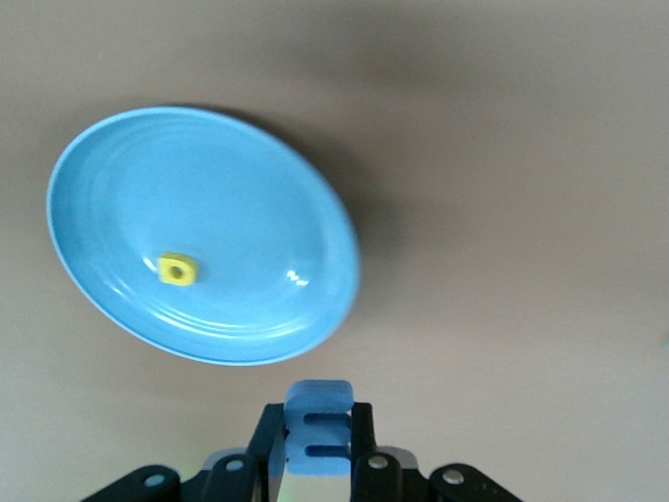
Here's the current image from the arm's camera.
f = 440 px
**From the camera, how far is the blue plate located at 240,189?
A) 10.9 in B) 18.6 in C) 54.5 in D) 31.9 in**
A

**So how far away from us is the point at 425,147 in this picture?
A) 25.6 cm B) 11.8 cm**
A

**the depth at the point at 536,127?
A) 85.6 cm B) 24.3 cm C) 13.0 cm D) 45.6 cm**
B

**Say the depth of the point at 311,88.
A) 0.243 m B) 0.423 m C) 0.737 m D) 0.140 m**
A

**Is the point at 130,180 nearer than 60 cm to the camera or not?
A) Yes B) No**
A

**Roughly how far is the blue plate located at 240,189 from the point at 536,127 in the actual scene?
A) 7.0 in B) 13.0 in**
A

